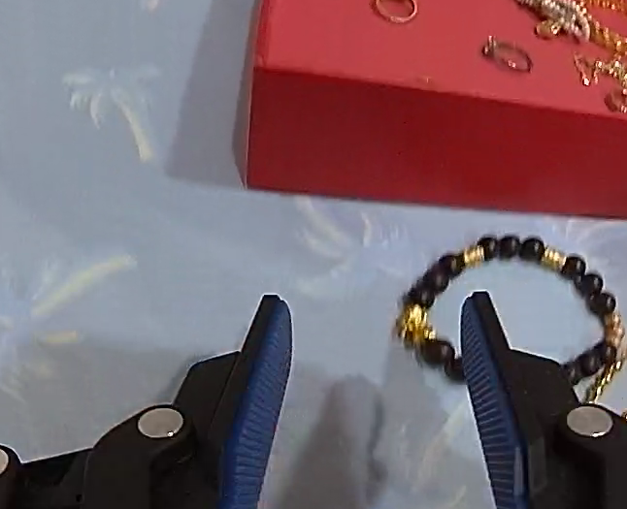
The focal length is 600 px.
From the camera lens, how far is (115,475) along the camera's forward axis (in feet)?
0.241

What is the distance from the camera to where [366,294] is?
0.172 meters

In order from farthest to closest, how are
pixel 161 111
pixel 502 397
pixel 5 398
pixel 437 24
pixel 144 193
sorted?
pixel 437 24 → pixel 161 111 → pixel 144 193 → pixel 5 398 → pixel 502 397

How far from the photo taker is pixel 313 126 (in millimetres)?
166

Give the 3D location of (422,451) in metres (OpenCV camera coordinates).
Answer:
(0.027, 0.051, 0.146)

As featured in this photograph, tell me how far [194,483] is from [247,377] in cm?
2.3

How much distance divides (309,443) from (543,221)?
113 mm

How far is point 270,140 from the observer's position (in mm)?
171

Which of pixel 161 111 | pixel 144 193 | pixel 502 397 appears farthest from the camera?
pixel 161 111

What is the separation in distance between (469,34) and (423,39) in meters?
0.027

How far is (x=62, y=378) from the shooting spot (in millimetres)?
144

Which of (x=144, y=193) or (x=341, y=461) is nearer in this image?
(x=341, y=461)

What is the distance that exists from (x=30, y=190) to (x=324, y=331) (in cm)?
10.2

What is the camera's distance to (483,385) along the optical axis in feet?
0.335

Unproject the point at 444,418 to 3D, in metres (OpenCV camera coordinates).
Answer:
(0.033, 0.044, 0.152)

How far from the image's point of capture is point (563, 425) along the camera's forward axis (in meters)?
0.079

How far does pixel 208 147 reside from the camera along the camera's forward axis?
0.650 ft

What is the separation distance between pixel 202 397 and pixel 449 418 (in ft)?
0.270

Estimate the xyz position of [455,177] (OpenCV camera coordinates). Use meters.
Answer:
(0.044, -0.024, 0.181)

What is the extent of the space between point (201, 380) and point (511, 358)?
52 mm

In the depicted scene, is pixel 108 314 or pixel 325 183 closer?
pixel 108 314

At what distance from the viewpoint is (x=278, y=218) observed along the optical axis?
18.5 cm

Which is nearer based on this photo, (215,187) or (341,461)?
(341,461)
